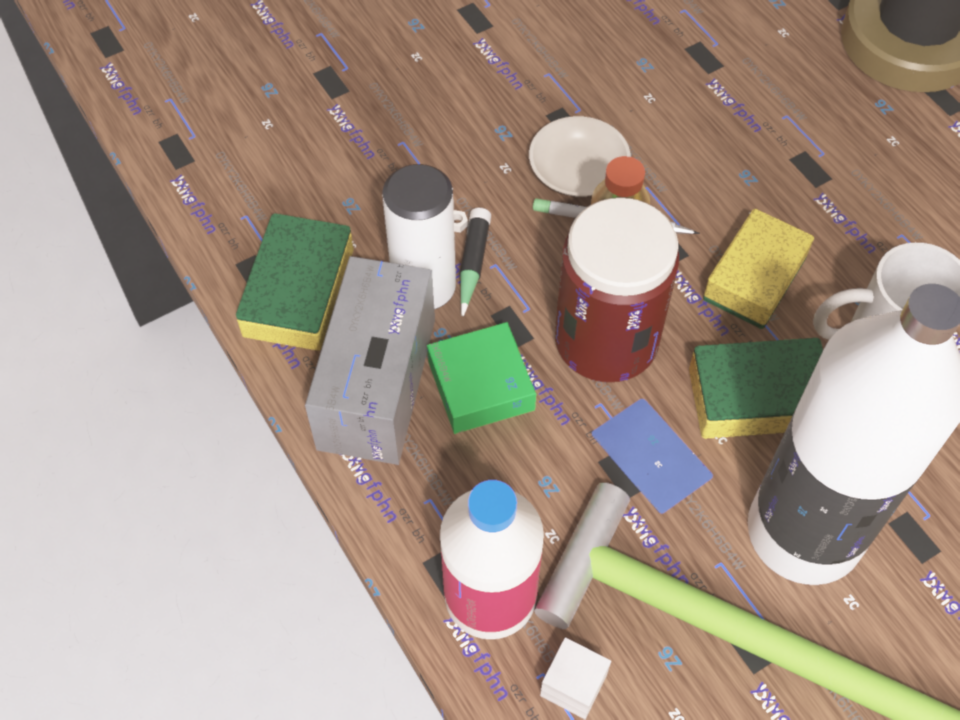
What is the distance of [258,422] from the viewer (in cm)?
188.4

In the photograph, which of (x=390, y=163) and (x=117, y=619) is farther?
(x=117, y=619)

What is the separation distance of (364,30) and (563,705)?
671 millimetres

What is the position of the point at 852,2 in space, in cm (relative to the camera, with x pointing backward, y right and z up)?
(-117.5, 35.1, 33.6)

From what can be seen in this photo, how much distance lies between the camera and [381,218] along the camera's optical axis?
1.089 metres

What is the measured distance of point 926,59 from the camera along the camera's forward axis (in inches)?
44.73

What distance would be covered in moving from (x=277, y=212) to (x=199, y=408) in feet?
2.840

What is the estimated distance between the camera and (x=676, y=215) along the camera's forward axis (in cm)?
109.1

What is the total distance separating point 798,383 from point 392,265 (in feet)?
1.075

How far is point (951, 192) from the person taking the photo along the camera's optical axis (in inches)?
43.45

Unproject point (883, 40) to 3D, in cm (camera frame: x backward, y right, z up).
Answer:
(-114.8, 37.1, 29.4)

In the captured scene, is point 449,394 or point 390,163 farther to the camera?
point 390,163

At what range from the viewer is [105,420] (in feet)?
6.187

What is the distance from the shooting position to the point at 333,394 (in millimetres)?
914

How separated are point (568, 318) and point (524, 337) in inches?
3.20

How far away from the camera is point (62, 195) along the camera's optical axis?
2.100 metres

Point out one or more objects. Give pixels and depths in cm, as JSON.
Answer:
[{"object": "bowl", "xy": [575, 154], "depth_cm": 112.0}]
